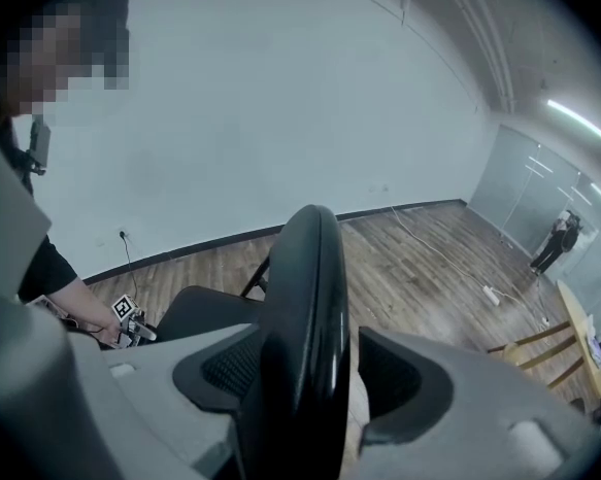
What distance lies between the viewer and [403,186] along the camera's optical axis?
1725mm

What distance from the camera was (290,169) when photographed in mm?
1119

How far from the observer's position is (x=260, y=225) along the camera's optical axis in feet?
4.284

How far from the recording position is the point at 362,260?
3.984 ft

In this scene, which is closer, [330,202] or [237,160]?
[237,160]

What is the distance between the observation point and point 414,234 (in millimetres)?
1550

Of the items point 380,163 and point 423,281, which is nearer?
point 423,281

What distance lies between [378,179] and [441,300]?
4.273 ft

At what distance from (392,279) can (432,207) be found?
221.5cm

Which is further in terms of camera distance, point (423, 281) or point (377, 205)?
point (377, 205)

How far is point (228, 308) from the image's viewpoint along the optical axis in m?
0.458

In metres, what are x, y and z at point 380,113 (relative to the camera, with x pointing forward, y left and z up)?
(1.048, -0.674, 1.102)

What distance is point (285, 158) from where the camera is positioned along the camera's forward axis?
1052 millimetres

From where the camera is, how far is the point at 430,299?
92.5 cm

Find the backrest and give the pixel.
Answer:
(306, 293)

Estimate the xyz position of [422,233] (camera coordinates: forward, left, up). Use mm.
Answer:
(1577, -1459, 98)

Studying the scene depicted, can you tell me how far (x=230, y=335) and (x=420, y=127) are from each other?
2.208 meters

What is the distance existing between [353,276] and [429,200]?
2.354 metres
